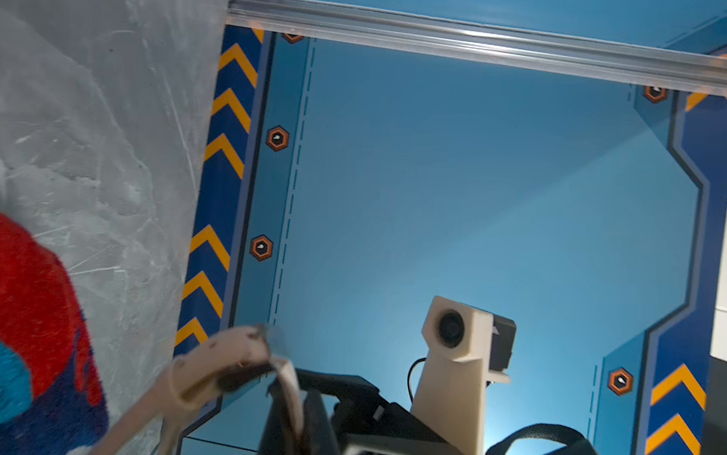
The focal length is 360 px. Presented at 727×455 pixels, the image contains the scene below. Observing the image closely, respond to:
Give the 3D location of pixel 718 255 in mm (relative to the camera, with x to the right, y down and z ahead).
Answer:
(621, 42, 774)

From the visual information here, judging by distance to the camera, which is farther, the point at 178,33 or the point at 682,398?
the point at 682,398

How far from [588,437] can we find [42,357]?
854 mm

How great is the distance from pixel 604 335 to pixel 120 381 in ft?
2.598

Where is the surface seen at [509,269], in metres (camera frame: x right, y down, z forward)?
(0.257, 0.069, 0.723)

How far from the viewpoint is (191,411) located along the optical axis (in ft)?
0.237

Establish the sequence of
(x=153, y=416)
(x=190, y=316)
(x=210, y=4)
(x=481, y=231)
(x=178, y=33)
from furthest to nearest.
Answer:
(x=481, y=231) > (x=190, y=316) > (x=210, y=4) > (x=178, y=33) > (x=153, y=416)

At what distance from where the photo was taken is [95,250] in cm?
29.6

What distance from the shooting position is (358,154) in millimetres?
684

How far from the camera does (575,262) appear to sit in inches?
29.10

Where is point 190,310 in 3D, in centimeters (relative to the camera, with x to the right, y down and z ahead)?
(-32.8, 14.6, 64.4)

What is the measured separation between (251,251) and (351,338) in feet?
0.791

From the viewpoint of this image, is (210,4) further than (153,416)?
Yes

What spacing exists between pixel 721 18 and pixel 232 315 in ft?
2.929

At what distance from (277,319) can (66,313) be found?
507mm

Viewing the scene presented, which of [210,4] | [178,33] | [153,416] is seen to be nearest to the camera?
[153,416]

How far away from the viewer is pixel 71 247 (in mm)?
261

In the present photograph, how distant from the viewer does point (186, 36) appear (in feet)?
1.361

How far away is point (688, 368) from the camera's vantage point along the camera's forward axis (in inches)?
30.26

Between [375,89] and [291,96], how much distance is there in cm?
16.2

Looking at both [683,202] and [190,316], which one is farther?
[683,202]

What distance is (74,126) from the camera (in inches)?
9.47

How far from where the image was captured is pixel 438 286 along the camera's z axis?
706 mm
